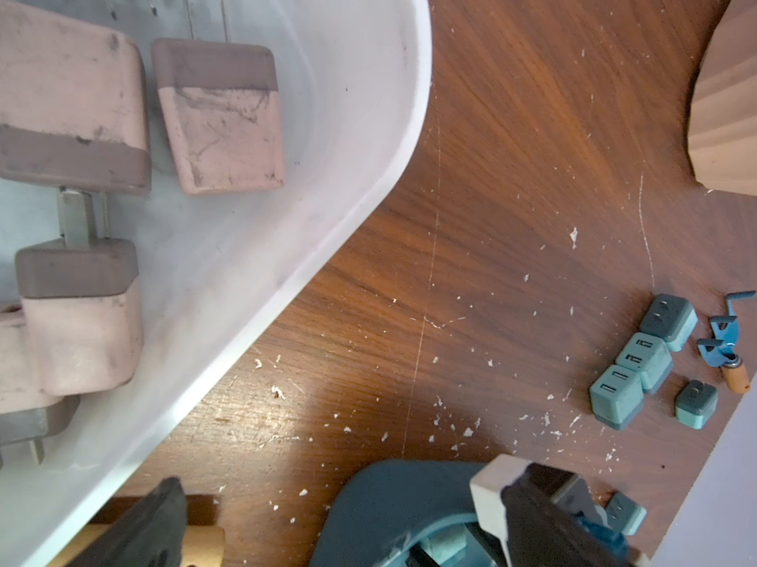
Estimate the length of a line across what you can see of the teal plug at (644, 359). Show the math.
Actual size ≈ 4.9 cm
Opposite edges: (625, 346), (666, 375)
Size in the image = √((666 - 625)² + (375 - 346)²) = 50 px
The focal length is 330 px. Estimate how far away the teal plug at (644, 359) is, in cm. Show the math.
Depth = focal length × actual size / size in the image = 330 × 4.9 / 50 = 32.3 cm
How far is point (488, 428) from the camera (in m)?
0.28
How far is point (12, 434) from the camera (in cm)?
11.5
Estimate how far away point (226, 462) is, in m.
0.18
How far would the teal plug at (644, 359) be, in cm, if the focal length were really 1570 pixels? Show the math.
Depth = focal length × actual size / size in the image = 1570 × 4.9 / 50 = 153.9 cm
